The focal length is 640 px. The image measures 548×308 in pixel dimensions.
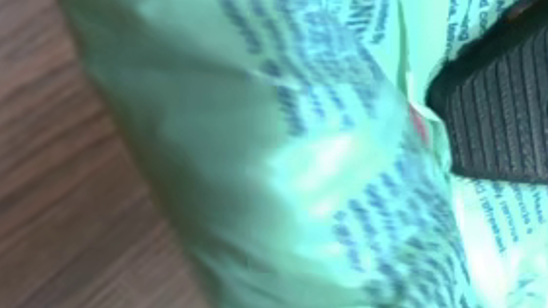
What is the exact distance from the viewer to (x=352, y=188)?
0.206ft

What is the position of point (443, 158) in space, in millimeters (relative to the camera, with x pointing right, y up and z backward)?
(24, -1, -86)

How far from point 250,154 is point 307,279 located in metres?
0.014

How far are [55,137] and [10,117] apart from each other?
1.7 cm

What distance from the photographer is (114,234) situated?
0.870 ft

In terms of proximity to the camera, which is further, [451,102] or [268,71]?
[451,102]

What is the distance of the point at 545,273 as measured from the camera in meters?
0.097

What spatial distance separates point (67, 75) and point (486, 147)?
203 mm

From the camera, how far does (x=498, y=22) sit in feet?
0.277

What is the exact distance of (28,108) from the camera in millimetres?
249

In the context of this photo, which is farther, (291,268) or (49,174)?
(49,174)

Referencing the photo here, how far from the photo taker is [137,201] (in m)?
0.269

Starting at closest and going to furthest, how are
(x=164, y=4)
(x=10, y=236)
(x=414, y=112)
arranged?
(x=164, y=4) → (x=414, y=112) → (x=10, y=236)

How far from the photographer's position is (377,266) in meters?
0.064

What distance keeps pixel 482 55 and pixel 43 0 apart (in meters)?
0.208

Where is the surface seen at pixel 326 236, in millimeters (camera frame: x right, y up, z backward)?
(5, -8, -63)

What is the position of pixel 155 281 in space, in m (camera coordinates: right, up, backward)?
(-0.047, -0.052, -0.273)

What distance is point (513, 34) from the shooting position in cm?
7.9

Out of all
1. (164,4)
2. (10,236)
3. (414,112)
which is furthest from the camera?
(10,236)

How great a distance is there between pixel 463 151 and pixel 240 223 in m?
0.038

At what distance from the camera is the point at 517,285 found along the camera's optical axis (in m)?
0.095

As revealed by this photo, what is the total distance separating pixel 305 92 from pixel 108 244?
21.8 cm
